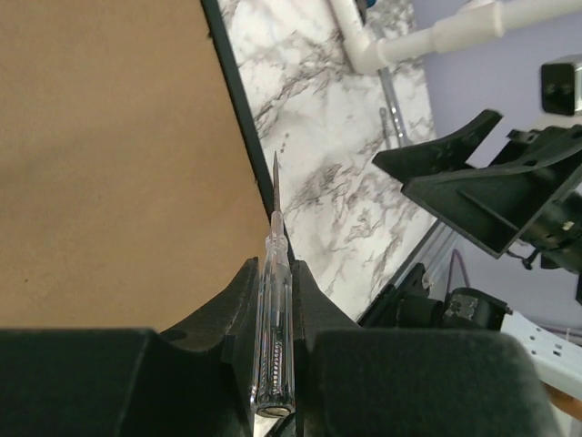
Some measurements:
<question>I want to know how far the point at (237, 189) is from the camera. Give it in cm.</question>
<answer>33</answer>
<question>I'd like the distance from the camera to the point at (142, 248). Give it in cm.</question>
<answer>27</answer>
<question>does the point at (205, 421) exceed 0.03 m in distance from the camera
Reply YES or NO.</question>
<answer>YES.</answer>
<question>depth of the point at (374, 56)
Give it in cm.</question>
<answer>43</answer>
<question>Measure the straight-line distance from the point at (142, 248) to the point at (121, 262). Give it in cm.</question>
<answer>2</answer>
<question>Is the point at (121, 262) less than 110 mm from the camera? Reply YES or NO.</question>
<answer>NO.</answer>
